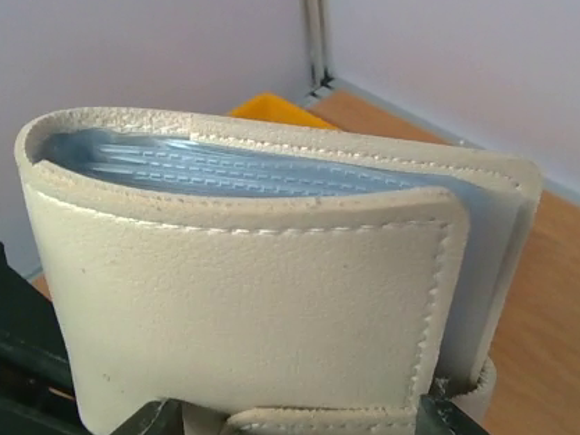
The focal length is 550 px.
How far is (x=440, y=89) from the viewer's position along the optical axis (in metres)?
0.716

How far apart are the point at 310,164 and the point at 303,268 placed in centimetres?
1.6

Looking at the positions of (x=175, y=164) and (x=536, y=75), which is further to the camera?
(x=536, y=75)

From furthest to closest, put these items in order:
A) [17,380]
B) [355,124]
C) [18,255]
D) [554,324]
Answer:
[355,124] > [18,255] > [554,324] > [17,380]

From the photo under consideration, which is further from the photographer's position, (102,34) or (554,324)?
(102,34)

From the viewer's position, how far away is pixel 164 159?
0.085m

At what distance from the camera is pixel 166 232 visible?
7.6cm

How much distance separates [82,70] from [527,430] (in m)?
0.586

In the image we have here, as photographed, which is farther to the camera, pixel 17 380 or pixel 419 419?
pixel 17 380

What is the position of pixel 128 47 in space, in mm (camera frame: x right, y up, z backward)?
(-191, 201, -656)

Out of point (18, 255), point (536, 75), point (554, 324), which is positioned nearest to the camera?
point (554, 324)

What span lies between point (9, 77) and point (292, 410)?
1.966ft

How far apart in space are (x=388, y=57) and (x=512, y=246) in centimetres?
71.9

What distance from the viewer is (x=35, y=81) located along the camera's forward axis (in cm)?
60.2

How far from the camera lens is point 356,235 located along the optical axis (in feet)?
0.244

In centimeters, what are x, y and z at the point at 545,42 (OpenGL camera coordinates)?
(26.5, 18.1, -56.6)

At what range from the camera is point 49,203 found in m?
0.079

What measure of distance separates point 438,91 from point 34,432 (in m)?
0.690

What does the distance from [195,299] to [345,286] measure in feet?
0.075

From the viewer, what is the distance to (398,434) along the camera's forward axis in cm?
9.3

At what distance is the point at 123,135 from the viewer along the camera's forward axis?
0.085 m

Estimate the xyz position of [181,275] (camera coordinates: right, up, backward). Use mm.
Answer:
(-16, -9, -80)

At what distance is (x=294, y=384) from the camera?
0.090 m
